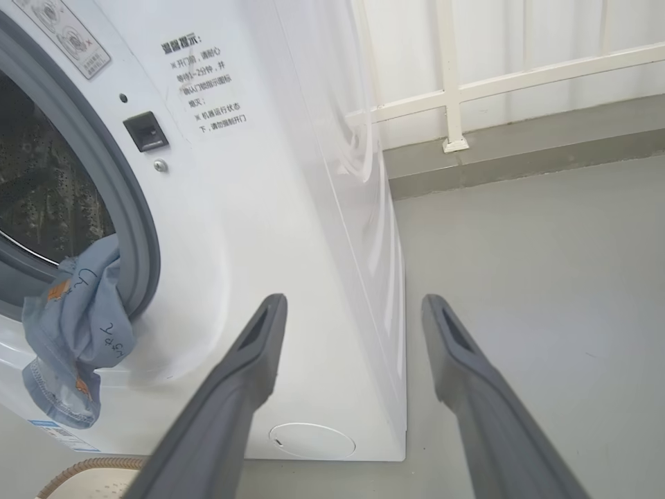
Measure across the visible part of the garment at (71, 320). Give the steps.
Actual span ≈ 15.9 cm
Edge pixels: (62, 262), (90, 426)
Span in the image = √((90 − 62)² + (426 − 262)²) = 166 px
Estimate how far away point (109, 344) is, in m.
0.294
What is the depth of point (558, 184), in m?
0.780
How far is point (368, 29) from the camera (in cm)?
76.5
